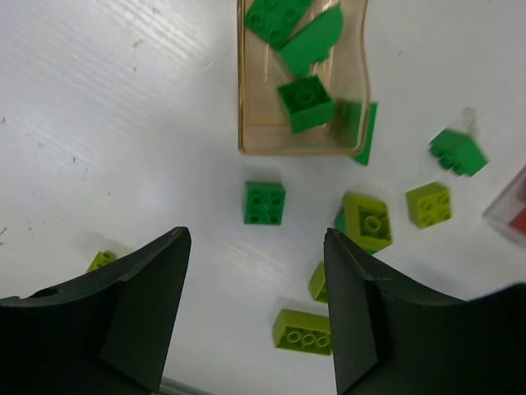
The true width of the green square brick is 0.032m.
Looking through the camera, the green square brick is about 0.261m away.
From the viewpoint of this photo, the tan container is 0.253m away.
